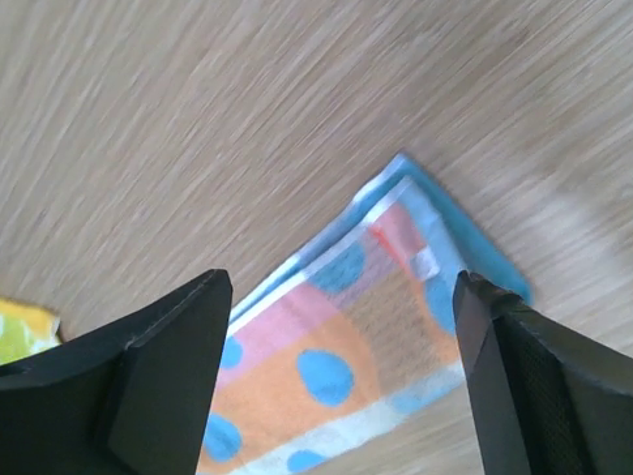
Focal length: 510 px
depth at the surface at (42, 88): 0.400 meters
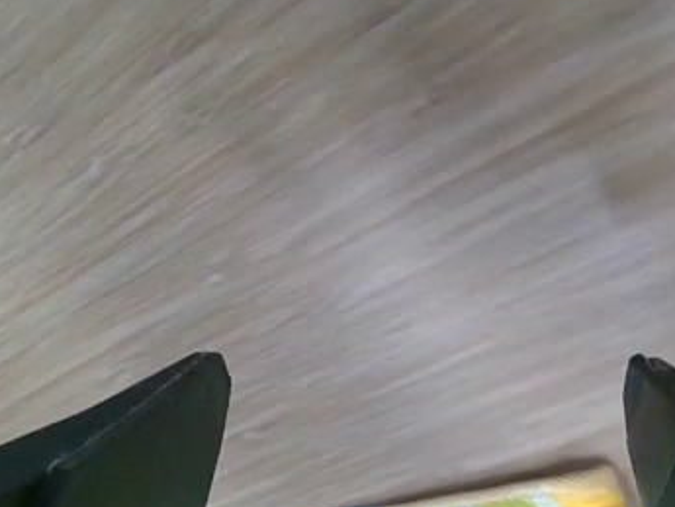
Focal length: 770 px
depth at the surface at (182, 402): 0.129 meters
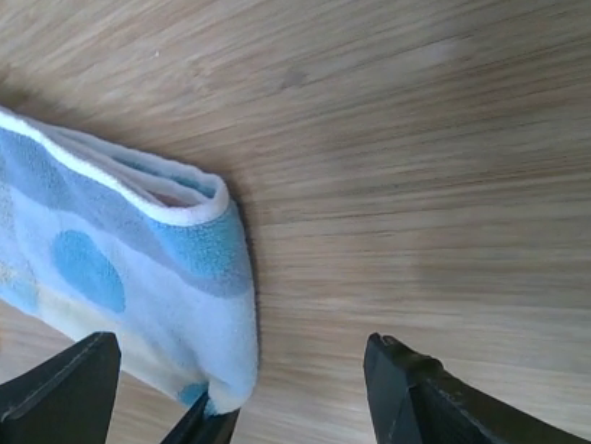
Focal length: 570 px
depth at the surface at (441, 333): 0.171 meters
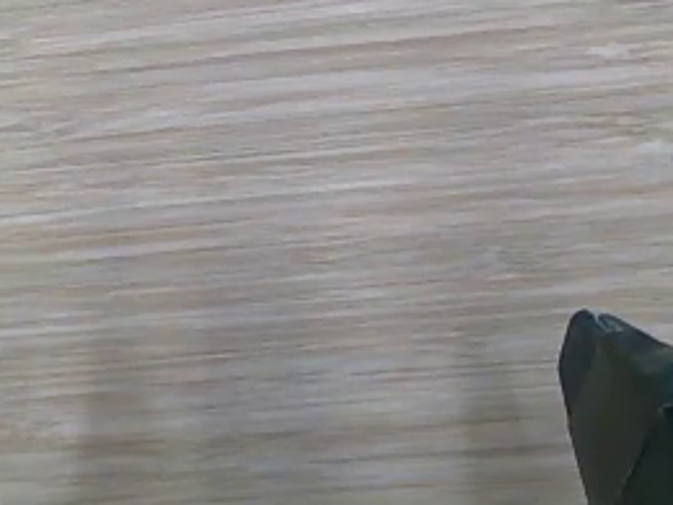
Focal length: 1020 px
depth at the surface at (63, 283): 0.207 meters
